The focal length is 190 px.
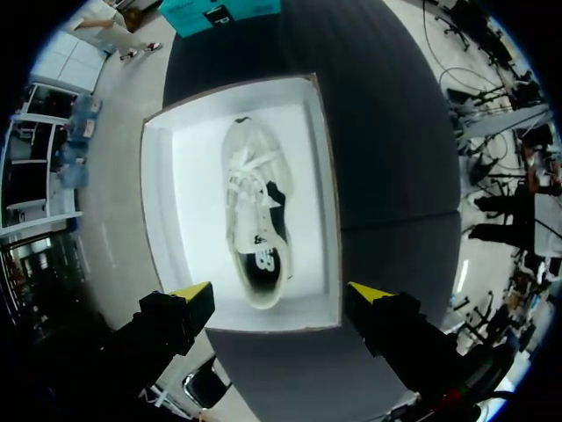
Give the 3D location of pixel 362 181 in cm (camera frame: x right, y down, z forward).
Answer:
(14.6, -6.4, 31.3)

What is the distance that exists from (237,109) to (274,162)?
0.135m

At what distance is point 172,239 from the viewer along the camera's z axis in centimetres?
30.9

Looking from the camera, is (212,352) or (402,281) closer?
(402,281)

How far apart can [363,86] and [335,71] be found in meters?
0.067

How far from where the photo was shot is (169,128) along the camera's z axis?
0.291m

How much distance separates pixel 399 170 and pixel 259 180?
0.889 ft

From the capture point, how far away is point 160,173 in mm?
283

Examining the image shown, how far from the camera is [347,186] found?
0.316 meters

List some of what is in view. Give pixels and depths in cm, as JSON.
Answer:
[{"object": "white shoebox", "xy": [157, 221], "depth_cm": 27.0}, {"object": "white sneaker", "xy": [255, 221], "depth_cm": 23.8}]

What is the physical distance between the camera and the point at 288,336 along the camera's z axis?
14.31 inches

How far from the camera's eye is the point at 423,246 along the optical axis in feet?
1.049

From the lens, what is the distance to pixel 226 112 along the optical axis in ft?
0.953

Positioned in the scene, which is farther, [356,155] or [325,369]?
[325,369]

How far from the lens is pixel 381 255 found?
328mm

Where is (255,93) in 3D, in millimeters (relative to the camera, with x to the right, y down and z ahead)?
(-41, -191, 242)

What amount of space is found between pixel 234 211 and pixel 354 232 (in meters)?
0.219

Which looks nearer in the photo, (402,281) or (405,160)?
(405,160)
